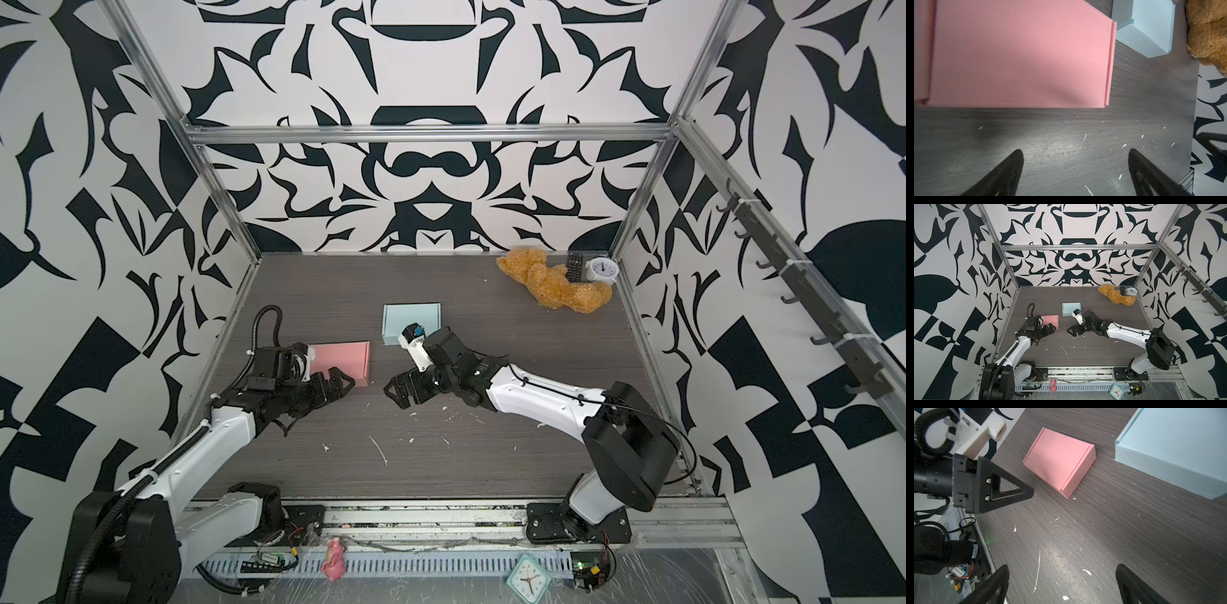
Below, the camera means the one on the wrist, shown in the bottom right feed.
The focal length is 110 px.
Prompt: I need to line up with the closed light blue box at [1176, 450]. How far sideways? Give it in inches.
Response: right by 6.1

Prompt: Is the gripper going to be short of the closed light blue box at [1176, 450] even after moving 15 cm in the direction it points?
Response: Nope

